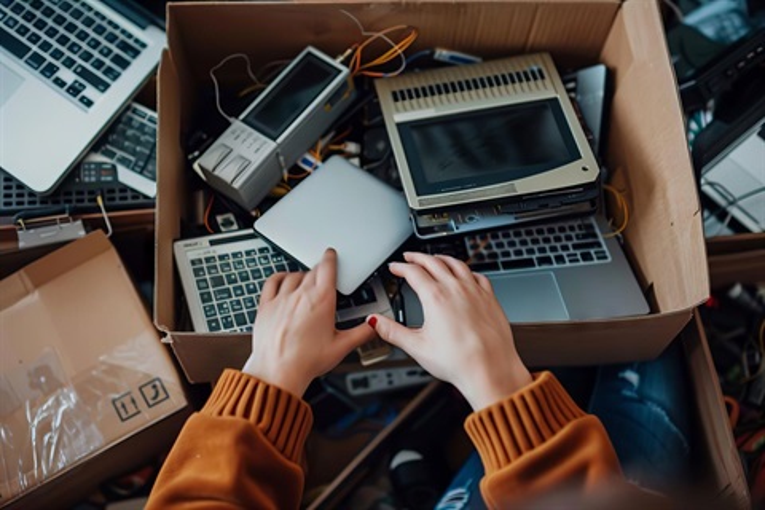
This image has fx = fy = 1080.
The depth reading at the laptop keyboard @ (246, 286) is 116 centimetres.
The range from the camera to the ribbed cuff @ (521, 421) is 100 centimetres.
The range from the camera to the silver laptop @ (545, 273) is 119 centimetres.
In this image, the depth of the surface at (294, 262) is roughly 116 centimetres.
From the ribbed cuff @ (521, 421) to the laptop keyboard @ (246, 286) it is 34 centimetres.
